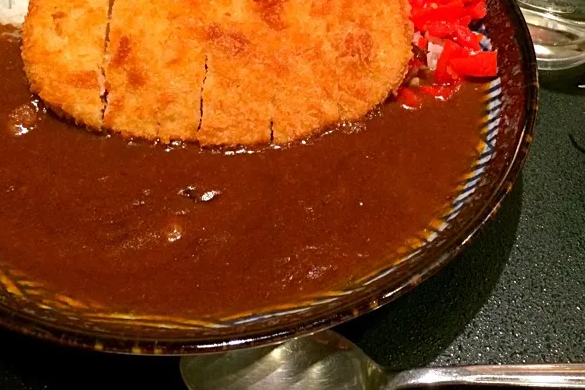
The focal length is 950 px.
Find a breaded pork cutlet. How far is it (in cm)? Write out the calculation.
Pixel: (228, 40)
Edge pixels: (27, 34), (411, 37)
Size in pixels = √((411 − 27)² + (37 − 34)²) = 384 px
True size ≈ 15.0 cm
Distance from the camera = focal length × true size / size in pixels = 950 × 15.0 / 384 = 37.1 cm
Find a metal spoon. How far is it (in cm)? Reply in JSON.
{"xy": [357, 383], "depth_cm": 30.2}
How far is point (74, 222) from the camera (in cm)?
32.4
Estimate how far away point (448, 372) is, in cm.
30.7
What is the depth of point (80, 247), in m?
0.316
